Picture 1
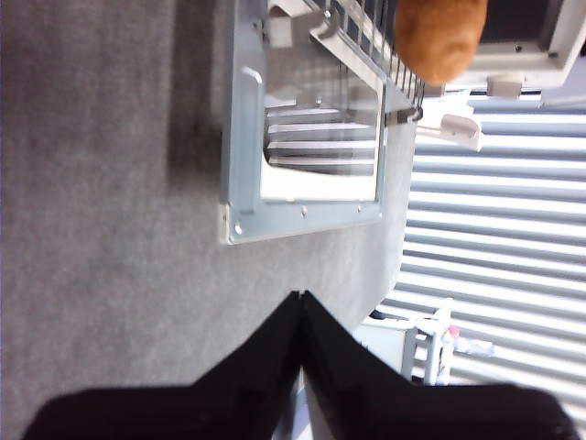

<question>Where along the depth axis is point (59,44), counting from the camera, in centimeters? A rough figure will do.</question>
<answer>About 16 cm.</answer>
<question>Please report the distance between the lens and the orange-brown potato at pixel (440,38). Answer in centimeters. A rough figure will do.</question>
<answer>About 26 cm.</answer>
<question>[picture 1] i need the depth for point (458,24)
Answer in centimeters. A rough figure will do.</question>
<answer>About 26 cm.</answer>
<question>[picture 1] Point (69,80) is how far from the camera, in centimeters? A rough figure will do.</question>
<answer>About 17 cm.</answer>
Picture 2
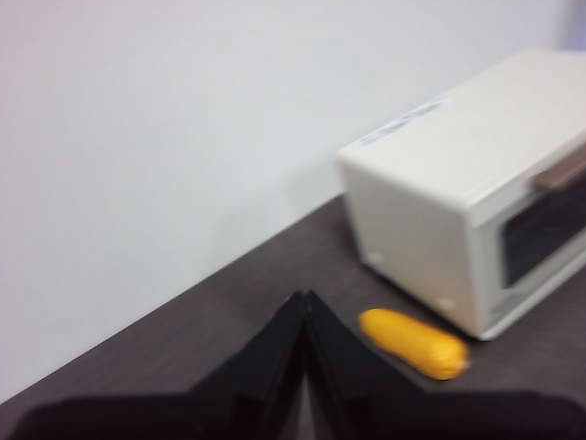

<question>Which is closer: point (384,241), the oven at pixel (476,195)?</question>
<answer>The oven at pixel (476,195).</answer>
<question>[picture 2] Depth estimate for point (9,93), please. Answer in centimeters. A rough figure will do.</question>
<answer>About 53 cm.</answer>
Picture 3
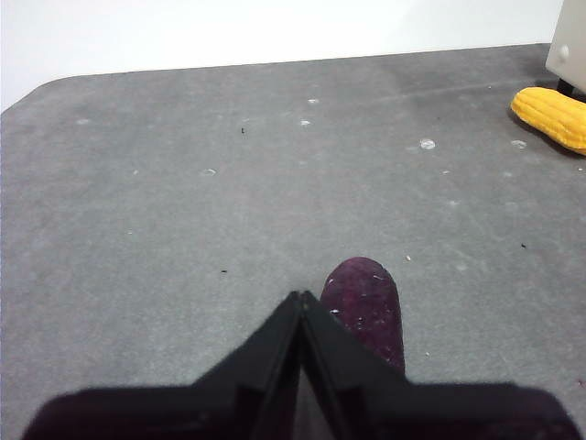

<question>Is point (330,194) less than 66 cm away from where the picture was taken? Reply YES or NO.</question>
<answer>YES.</answer>
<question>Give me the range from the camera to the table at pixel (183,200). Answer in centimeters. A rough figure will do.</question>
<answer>About 37 cm.</answer>
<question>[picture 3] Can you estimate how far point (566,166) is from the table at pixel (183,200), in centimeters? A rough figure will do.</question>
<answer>About 35 cm.</answer>
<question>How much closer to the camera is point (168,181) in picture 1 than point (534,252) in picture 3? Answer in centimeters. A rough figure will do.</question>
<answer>7 cm.</answer>
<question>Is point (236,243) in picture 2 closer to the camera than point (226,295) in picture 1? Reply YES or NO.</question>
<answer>NO.</answer>
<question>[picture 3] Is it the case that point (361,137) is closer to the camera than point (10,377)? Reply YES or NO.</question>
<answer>NO.</answer>
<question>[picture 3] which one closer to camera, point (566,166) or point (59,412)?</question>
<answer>Point (59,412).</answer>
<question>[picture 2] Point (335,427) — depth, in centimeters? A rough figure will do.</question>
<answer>About 8 cm.</answer>
